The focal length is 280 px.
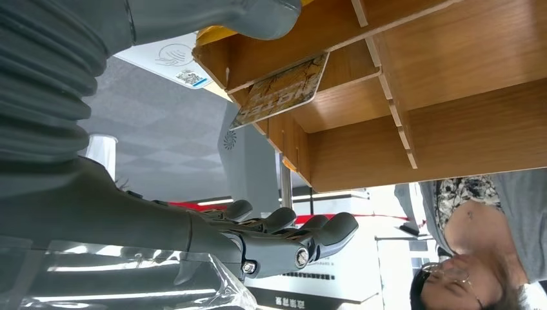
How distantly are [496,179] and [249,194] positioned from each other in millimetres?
827

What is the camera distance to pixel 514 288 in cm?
63.2

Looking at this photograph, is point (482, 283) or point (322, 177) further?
point (482, 283)

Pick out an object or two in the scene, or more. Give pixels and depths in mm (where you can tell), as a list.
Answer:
- box (451, 84)
- gold hotel key card (282, 91): 155 mm

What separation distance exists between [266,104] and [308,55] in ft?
0.13

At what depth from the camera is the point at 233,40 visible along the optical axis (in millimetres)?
204

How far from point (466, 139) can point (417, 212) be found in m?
3.56

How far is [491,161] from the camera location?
0.665 ft

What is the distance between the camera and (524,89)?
7.97 inches

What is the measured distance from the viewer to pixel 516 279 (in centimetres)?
64.1

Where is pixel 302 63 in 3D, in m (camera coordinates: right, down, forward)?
(0.018, -0.058, 0.169)

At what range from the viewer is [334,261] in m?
5.21

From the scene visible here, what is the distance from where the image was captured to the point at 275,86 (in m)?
0.17

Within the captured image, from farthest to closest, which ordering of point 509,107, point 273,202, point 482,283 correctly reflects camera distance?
point 273,202 → point 482,283 → point 509,107

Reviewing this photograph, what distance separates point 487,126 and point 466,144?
20 mm

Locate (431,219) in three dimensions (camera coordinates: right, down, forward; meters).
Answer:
(0.498, 0.190, 0.863)

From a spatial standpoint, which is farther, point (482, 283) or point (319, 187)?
point (482, 283)

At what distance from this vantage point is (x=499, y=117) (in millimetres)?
207
